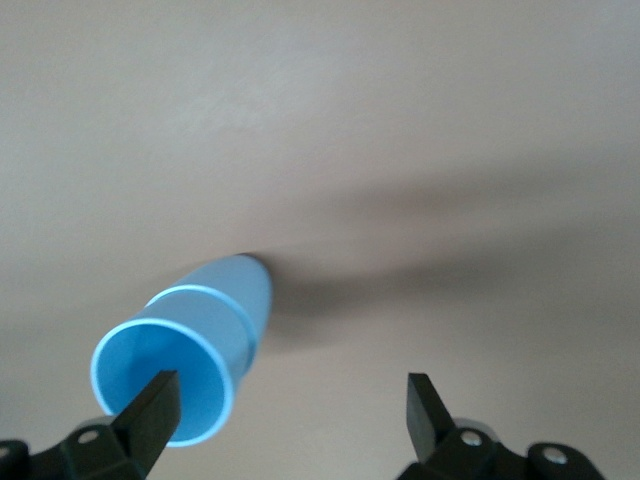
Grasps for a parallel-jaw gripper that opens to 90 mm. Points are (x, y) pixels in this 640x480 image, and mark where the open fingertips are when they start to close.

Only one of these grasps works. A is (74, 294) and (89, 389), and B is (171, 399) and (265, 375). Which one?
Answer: B

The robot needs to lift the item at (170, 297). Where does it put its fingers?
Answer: [[114, 312], [242, 404]]

